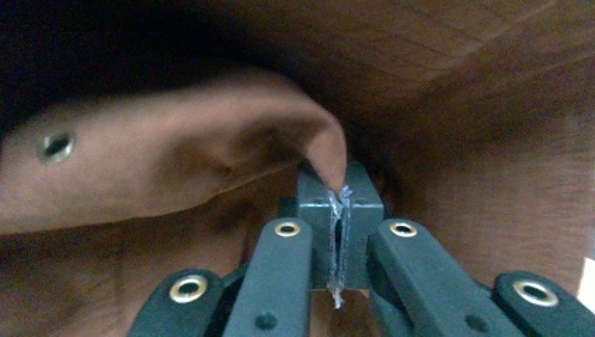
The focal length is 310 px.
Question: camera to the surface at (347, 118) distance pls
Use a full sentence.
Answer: The surface at (347, 118) sits 16.1 centimeters from the camera.

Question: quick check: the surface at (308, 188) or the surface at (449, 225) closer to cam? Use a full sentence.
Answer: Comparing the surface at (308, 188) with the surface at (449, 225), the nearer to the camera is the surface at (308, 188).

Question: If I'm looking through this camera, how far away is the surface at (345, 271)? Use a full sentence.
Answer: From where the picture was taken, the surface at (345, 271) is about 9.0 centimeters away.

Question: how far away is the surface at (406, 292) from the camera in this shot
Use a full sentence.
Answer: From where the picture was taken, the surface at (406, 292) is about 6.1 centimeters away.

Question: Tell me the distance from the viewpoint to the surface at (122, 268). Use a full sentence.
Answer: The estimated depth of the surface at (122, 268) from the camera is 11.8 centimeters.

